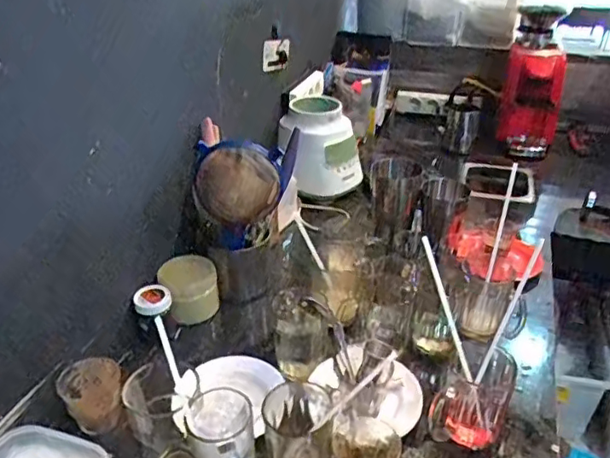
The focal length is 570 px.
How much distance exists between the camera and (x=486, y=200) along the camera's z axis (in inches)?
50.07

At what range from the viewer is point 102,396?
72.5 cm

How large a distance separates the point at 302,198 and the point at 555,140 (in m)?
0.627

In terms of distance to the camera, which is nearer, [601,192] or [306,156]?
[306,156]

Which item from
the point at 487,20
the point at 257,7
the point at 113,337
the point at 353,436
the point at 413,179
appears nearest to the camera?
the point at 353,436

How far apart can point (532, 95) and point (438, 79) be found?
27.4 centimetres

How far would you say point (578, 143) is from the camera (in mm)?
1330

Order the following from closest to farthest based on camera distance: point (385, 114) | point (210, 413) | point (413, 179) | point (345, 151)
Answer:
1. point (210, 413)
2. point (413, 179)
3. point (345, 151)
4. point (385, 114)

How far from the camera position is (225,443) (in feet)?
1.794

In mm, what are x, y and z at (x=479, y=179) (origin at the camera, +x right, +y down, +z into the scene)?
(408, -117, 1325)

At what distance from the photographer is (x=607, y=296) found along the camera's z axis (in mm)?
1498

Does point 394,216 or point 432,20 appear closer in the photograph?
point 394,216

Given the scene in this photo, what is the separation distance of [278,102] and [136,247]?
0.512 meters

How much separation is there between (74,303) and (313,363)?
1.097 feet

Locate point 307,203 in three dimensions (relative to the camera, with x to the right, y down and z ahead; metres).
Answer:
(0.005, -0.053, 1.189)

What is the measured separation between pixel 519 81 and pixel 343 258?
0.921 meters

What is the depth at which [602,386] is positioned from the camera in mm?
1400

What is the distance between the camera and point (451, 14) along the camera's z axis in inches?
56.46

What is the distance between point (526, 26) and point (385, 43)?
0.403m

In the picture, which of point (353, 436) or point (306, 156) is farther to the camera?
point (306, 156)

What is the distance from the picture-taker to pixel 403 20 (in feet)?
4.929

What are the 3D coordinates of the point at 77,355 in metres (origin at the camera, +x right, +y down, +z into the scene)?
(-0.305, 0.168, 0.759)

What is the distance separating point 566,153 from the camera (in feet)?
4.374
